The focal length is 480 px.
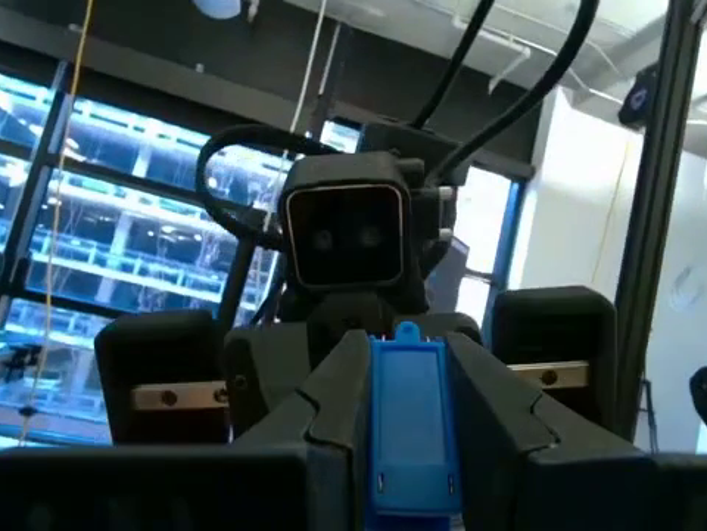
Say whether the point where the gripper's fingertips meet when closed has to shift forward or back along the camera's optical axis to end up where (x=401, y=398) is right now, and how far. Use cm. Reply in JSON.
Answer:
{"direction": "back", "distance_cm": 1.9}

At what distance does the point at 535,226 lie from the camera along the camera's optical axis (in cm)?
314.4

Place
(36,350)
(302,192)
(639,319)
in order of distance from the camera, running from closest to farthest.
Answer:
(302,192)
(639,319)
(36,350)

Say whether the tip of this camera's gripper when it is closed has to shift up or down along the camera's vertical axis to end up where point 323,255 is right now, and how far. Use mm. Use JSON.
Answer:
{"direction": "up", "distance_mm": 24}

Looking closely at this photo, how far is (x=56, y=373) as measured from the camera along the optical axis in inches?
114.76

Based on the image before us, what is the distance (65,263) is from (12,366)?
4.757 feet

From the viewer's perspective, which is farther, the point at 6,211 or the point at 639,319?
the point at 6,211

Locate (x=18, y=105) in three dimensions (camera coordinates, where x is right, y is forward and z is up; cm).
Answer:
(-206.6, 293.9, 98.6)

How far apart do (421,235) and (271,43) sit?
335.3 centimetres

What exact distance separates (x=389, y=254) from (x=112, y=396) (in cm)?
11.7

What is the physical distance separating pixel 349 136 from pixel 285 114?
454mm

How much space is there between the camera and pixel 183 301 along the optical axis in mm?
3122

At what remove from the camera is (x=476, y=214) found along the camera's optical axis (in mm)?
3407

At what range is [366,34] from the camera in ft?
10.90

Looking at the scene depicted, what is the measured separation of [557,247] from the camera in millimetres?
3089

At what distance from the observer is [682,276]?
2.91m

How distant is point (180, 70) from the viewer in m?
3.02

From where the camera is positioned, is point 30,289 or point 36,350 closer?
point 36,350

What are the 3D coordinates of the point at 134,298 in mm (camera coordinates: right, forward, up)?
(-1411, 3076, -213)

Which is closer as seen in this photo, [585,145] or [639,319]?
[639,319]

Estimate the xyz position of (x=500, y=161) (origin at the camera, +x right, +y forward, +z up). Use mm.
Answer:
(1036, 3366, 735)

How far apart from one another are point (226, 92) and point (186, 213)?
2.693ft

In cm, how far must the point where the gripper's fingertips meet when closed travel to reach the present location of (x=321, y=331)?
7.1

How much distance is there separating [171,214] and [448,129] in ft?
6.44

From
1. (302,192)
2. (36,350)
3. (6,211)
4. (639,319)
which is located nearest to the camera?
(302,192)

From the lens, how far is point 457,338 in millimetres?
103

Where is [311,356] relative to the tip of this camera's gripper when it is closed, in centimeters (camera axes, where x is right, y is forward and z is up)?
(-2.6, 6.3, -1.2)
